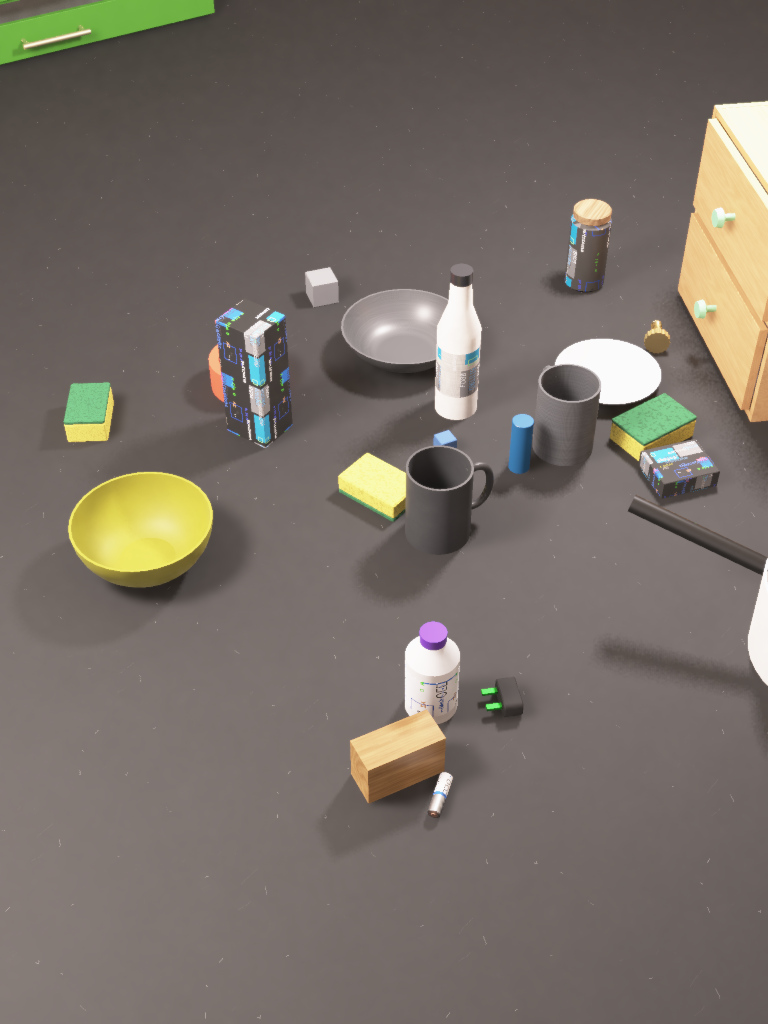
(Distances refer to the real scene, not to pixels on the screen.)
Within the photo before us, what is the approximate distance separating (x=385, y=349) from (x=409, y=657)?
26.71 inches

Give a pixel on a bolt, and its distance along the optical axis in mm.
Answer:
[656,338], 1966 mm

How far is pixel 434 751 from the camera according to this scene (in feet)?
4.623

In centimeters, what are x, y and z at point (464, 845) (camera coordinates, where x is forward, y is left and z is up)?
(137.7, -8.4, -34.8)

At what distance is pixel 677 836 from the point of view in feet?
4.541

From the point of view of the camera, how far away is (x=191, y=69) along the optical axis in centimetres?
267.1

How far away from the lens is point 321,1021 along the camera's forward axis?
1.242 meters

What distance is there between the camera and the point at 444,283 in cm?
211.9

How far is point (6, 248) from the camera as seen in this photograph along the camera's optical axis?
2.198m

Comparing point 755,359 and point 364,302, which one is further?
point 364,302

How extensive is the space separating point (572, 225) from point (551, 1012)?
121.3cm

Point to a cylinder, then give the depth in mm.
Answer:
[521, 443], 1753 mm

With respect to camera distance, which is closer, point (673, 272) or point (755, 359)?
point (755, 359)

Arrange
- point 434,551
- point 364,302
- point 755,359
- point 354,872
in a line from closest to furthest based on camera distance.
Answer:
point 354,872 < point 434,551 < point 755,359 < point 364,302

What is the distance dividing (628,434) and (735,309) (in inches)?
9.63

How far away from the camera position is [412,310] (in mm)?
2023

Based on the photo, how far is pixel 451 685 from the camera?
57.21 inches

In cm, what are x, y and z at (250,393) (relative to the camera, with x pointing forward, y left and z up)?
(177.6, 17.9, 15.9)

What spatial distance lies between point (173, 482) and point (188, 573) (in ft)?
0.399
